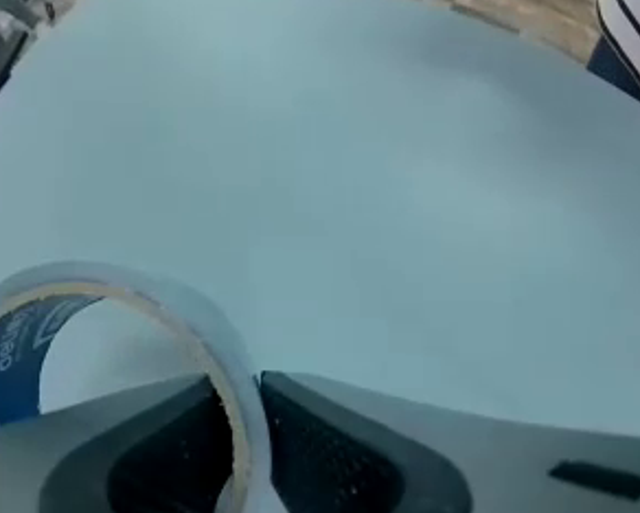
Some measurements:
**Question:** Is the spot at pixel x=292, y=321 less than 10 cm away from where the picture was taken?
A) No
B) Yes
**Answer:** A

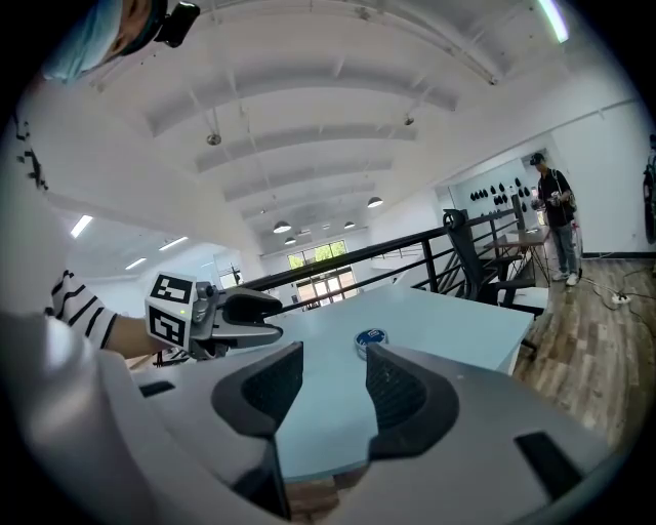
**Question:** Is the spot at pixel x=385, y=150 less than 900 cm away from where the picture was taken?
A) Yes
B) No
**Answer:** A

